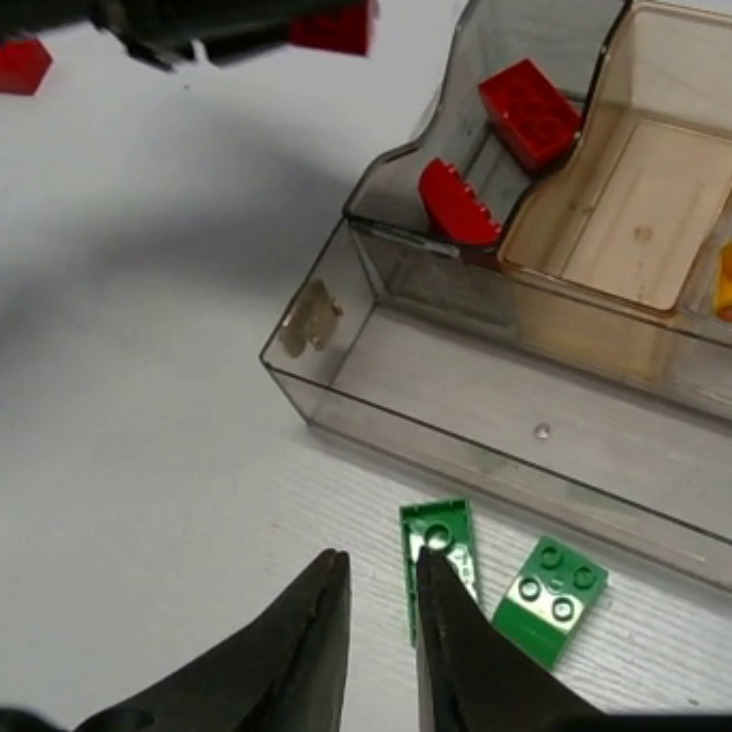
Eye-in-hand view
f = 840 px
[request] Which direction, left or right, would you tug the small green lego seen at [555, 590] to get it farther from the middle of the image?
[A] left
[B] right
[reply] [B]
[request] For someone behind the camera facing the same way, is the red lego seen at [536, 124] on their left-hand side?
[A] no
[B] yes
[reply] [A]
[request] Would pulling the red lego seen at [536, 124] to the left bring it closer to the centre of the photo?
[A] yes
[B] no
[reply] [A]
